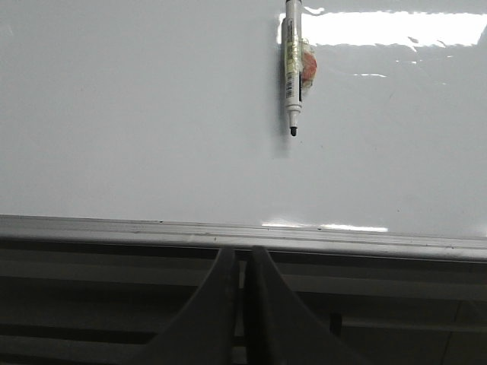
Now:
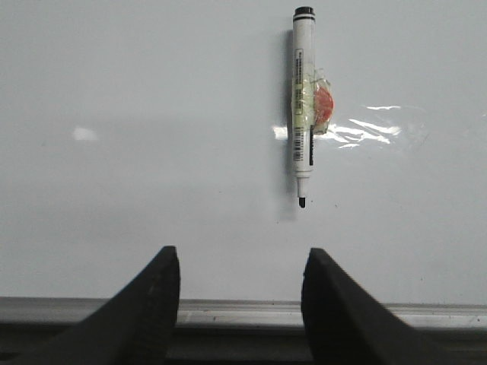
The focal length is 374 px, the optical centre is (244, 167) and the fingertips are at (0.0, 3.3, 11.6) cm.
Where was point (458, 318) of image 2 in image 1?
[434, 246]
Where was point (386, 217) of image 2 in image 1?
[364, 157]
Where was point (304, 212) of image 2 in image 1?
[295, 150]
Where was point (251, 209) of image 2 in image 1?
[250, 146]
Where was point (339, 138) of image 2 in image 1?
[323, 94]
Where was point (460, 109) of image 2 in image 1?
[416, 76]
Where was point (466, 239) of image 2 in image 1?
[433, 177]
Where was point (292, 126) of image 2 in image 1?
[285, 74]
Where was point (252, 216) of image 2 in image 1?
[251, 152]
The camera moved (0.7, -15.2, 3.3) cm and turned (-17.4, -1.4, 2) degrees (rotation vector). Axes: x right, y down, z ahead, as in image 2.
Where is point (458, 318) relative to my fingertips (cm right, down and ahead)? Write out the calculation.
In image 1: (434, 246)
Lens distortion: small
Without the rotation = (434, 246) rotated by (17.4, 1.4, -2) degrees = (443, 125)
Disparity in y = 125 − 318 = -193 px
Pixels from centre = 125 − 167 = -42 px
Depth = (focal length × move down − pixels from centre × move ahead) ÷ disparity = (374 × (-15.2) − (-42) × 3.3) ÷ (-193) = (-5684.8 − (-138.6)) ÷ (-193) = -5546.2 ÷ (-193) = 28.7 cm
Right of the camera ≈ 16.3 cm
Down from the camera ≈ 11.5 cm
From the fingertips = (right, down, depth) − fingertips = (16.3, 11.5, 28.7) − (0.0, 3.3, 11.6) = (16.3, 8.2, 17.1) cm
Would the fingertips close on that exact spot? no
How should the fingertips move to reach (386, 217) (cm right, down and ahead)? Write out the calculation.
In image 1: (364, 157)
Lens distortion: small
Without the rotation = (364, 157) rotated by (17.4, 1.4, -2) degrees = (379, 33)
Disparity in y = 33 − 217 = -184 px
Pixels from centre = 33 − 167 = -134 px
Depth = (focal length × move down − pixels from centre × move ahead) ÷ disparity = (374 × (-15.2) − (-134) × 3.3) ÷ (-184) = (-5684.8 − (-442.2)) ÷ (-184) = -5242.6 ÷ (-184) = 28.5 cm
Right of the camera = (x − centre x) × depth ÷ focal length = (386 − 244) × 28.5 ÷ 374 = 10.8 cm
Down from the camera = (y − centre y) × depth ÷ focal length = (217 − 167) × 28.5 ÷ 374 = 3.8 cm
From the fingertips = (right, down, depth) − fingertips = (10.8, 3.8, 28.5) − (0.0, 3.3, 11.6) = (10.8, 0.5, 16.9) cm
Would the fingertips close on that exact spot? no
